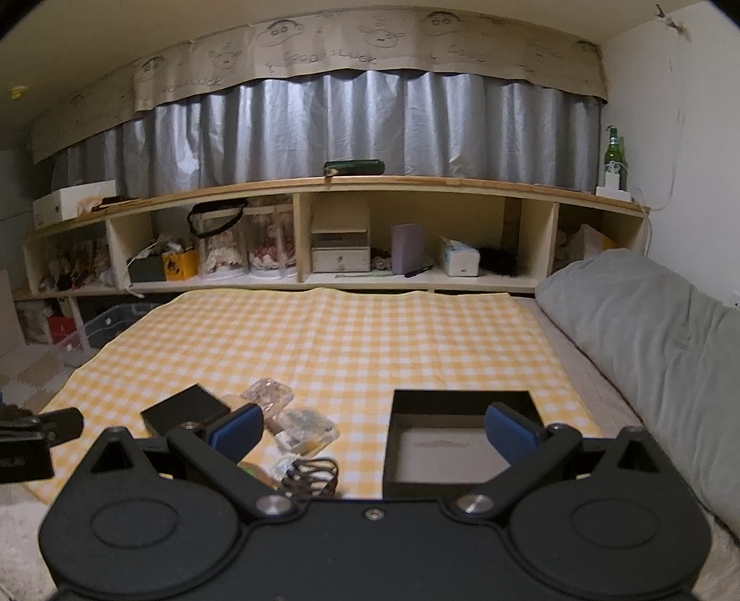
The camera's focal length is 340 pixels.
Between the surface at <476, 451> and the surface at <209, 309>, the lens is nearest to the surface at <476, 451>.
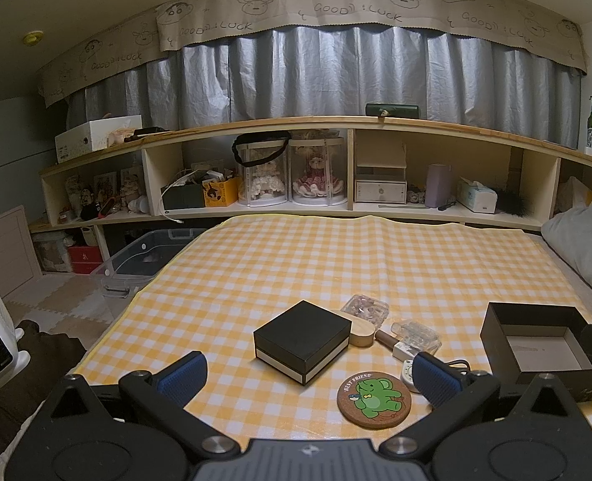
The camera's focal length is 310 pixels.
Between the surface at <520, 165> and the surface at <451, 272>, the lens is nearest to the surface at <451, 272>.
